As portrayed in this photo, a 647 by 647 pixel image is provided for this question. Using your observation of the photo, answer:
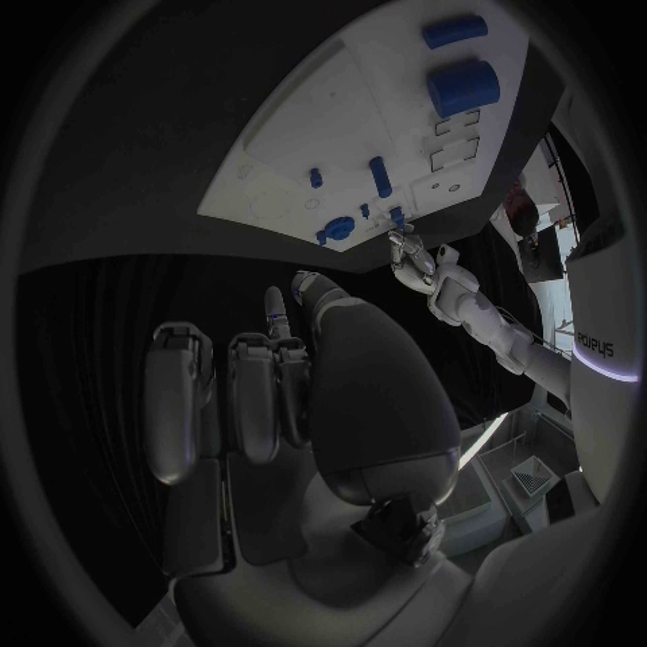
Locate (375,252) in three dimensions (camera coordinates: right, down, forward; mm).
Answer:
(201, -200, 610)

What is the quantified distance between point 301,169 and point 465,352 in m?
1.309

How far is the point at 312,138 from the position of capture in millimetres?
129

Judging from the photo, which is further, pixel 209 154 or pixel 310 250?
pixel 310 250

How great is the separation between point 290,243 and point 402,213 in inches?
9.54

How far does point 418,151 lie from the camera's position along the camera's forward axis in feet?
0.564

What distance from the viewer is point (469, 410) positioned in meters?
0.958

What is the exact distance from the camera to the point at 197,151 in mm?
118

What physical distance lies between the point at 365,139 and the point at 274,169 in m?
0.094

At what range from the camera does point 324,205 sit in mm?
264

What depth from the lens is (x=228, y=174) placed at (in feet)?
0.504

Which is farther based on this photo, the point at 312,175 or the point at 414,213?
the point at 414,213

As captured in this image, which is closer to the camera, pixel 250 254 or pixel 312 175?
pixel 312 175

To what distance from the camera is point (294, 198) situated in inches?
9.03

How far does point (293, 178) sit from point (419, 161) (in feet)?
0.574

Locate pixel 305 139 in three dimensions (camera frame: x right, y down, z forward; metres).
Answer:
(-0.012, -0.131, 0.129)

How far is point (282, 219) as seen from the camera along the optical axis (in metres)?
0.271

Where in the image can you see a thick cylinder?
(464, 88)
